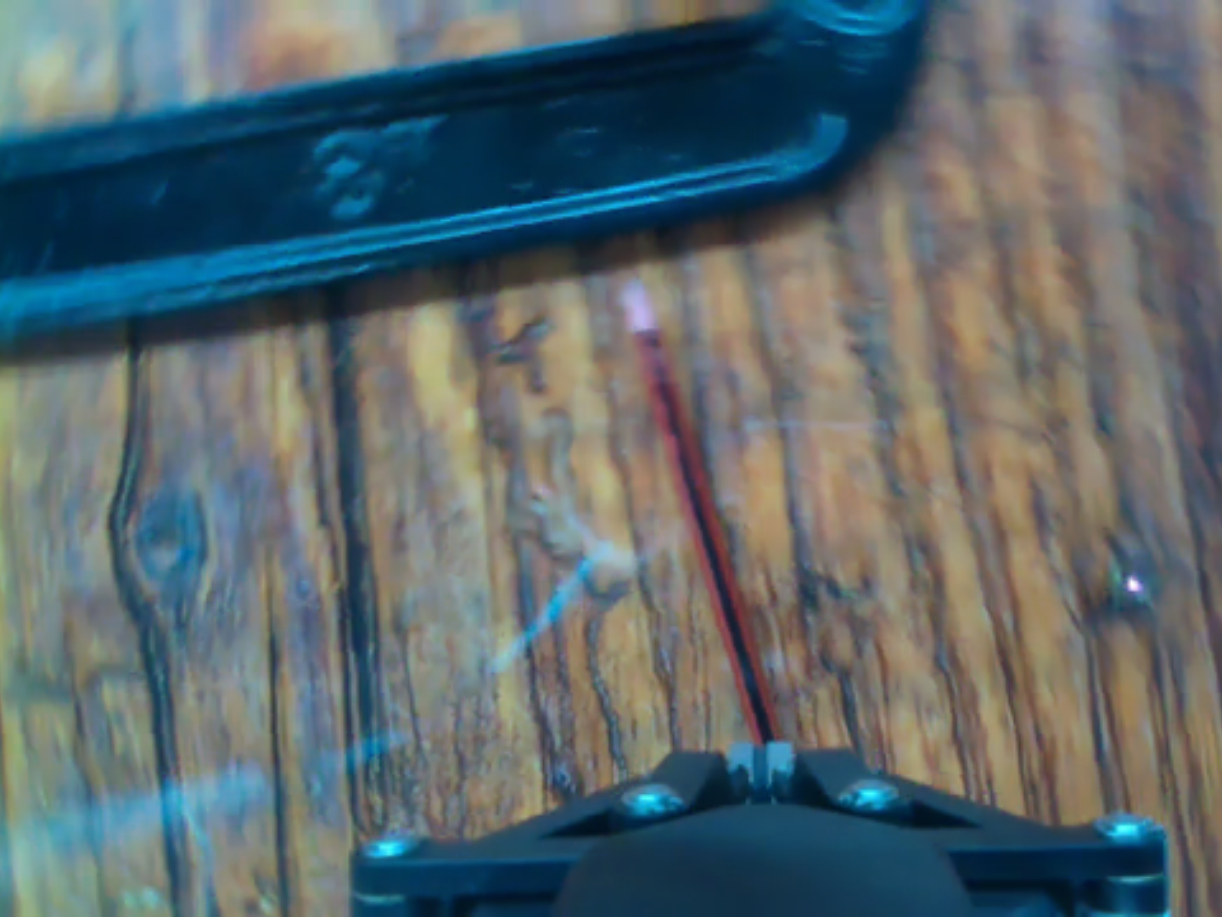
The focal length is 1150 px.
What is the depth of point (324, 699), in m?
0.30
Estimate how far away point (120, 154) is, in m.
0.28
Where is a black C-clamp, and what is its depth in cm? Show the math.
Pixel: (169, 212)
Endpoints: (426, 66), (460, 257)
Span in the image = √((460 - 426)² + (257 - 66)²) = 194 px
Physical span ≈ 4.6 cm
Distance from the camera = focal length · physical span / span in the image = 1150 · 4.6 / 194 = 27.3 cm
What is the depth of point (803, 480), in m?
0.30
